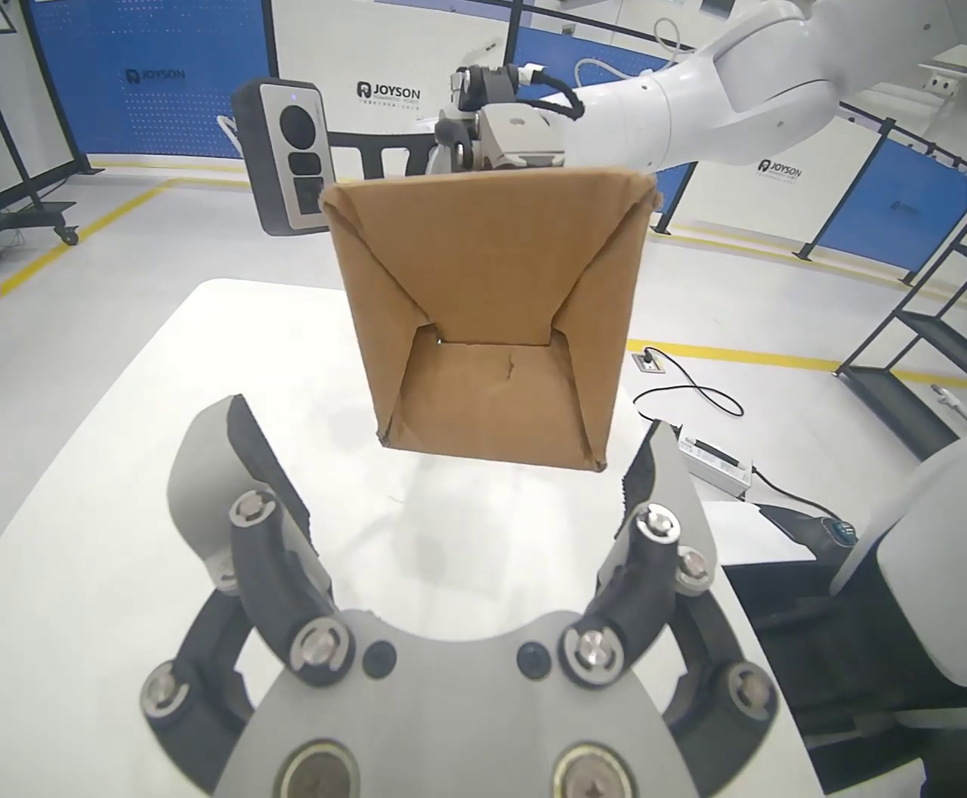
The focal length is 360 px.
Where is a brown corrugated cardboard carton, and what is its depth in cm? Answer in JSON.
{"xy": [492, 289], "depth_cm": 9.8}
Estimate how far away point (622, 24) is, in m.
2.009
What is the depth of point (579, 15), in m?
1.990
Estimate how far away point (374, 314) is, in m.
0.105
